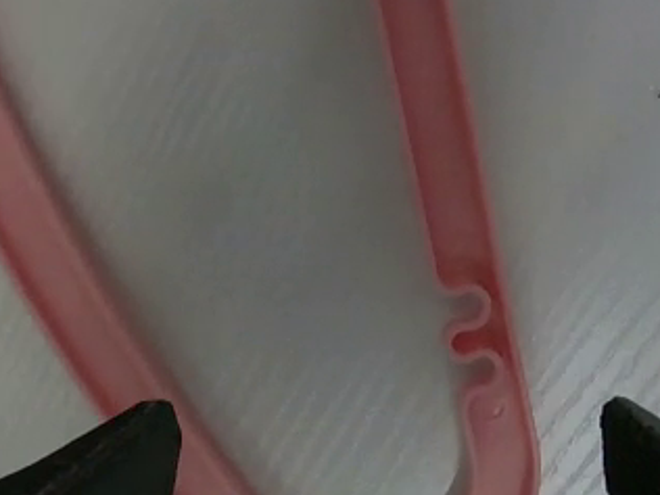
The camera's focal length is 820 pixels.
The spot at (x=343, y=166) from the spot at (x=575, y=115), distance in meters? Just the number. Answer: 0.050
How far is the spot at (x=535, y=347) away from the spot at (x=483, y=107) in meters? Just the number. Answer: 0.053
Give an estimate of the distance between the spot at (x=170, y=487) and the spot at (x=435, y=287). Answer in meters. Just the number. Answer: 0.069
